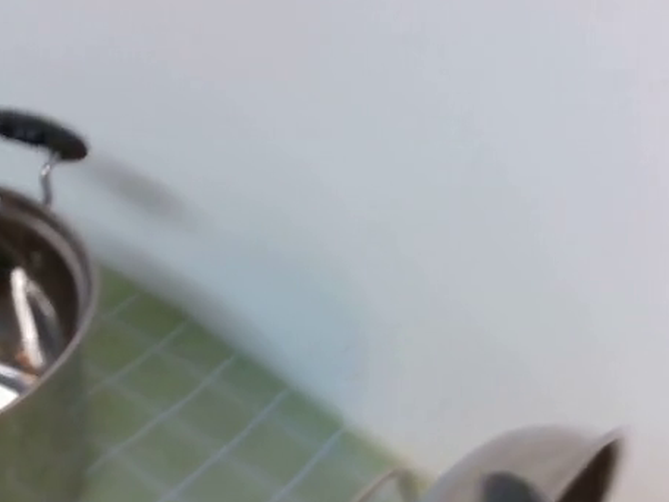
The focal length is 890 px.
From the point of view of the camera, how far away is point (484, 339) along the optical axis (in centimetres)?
50.6

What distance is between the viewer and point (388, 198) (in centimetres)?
50.6

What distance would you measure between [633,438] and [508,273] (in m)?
0.11

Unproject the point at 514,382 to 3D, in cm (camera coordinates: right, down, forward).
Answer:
(10.3, 7.5, 50.5)

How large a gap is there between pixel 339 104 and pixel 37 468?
0.24 meters

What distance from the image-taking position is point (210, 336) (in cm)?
61.5

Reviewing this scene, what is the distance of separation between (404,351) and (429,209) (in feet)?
0.34

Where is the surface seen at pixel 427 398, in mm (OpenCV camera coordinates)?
(58, 92, 552)

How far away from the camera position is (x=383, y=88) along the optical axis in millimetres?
472

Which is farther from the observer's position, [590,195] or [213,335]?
[213,335]

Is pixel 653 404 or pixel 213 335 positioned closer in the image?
pixel 653 404

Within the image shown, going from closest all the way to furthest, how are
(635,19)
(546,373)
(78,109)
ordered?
(635,19) < (546,373) < (78,109)

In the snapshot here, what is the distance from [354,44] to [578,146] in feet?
0.43

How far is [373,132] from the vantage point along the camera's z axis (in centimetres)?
49.1

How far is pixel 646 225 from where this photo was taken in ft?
1.36

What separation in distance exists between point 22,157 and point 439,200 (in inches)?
16.07

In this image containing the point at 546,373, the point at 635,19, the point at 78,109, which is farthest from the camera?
the point at 78,109

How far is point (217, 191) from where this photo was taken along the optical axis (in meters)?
0.59

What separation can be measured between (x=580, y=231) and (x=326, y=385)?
0.742ft

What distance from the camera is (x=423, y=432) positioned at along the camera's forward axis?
0.57 meters

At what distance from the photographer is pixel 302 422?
0.56 m

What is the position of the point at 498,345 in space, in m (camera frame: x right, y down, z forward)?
(0.093, 0.054, 0.501)
